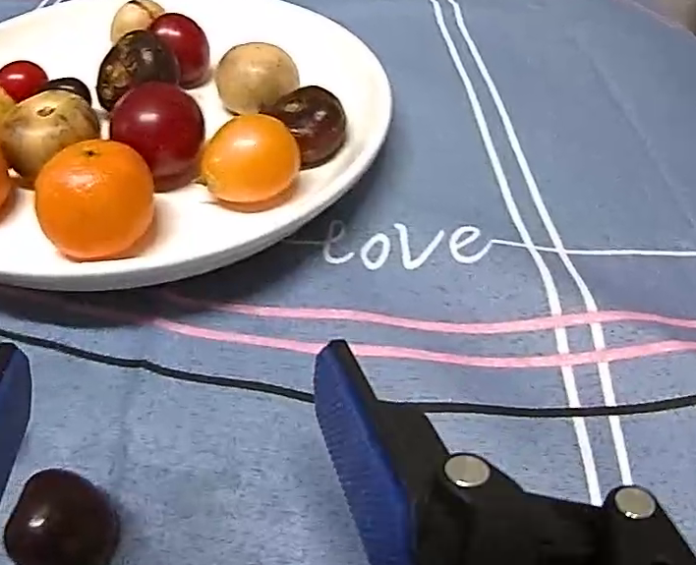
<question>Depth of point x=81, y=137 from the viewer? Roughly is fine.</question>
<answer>approx. 23 cm</answer>
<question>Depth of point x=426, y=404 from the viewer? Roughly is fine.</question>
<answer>approx. 19 cm</answer>
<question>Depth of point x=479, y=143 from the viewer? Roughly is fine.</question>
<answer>approx. 28 cm</answer>
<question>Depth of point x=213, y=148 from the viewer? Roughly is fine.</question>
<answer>approx. 23 cm</answer>
